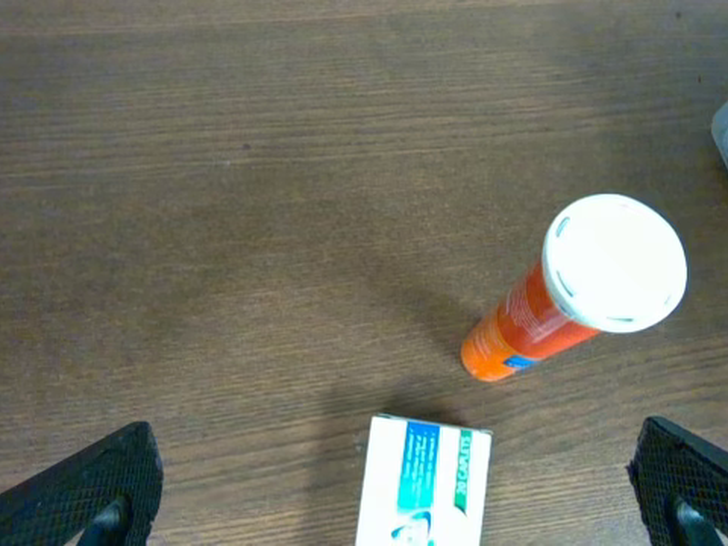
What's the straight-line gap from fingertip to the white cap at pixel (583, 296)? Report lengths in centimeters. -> 5.5 centimeters.
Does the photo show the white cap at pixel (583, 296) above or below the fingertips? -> Above.
